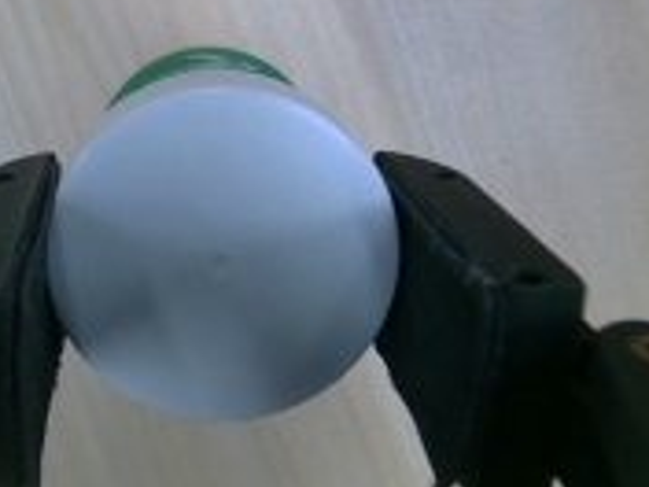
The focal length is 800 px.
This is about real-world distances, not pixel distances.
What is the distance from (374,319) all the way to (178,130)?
0.100ft

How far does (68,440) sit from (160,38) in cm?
10.8

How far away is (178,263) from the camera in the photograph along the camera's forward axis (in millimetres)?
87

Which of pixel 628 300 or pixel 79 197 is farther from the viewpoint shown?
pixel 628 300

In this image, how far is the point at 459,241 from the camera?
0.085 metres

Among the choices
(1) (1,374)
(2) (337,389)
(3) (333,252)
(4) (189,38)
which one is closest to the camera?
(1) (1,374)

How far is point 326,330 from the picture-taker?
9.2 centimetres

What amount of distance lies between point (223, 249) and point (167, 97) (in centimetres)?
1.7

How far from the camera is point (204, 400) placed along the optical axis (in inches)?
3.62

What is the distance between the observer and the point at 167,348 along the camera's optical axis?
90mm

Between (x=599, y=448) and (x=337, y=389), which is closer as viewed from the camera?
(x=599, y=448)

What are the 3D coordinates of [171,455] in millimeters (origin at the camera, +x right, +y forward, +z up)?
(-40, 213, -56)

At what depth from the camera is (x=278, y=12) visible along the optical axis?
17.9cm

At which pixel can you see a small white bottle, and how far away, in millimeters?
[219,249], 88 millimeters

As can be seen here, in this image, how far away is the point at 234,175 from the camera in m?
0.086

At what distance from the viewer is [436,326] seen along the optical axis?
0.286 ft

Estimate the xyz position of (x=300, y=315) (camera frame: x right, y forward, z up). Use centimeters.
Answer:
(-0.3, 9.1, -0.8)

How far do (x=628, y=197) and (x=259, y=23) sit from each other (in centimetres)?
9.4
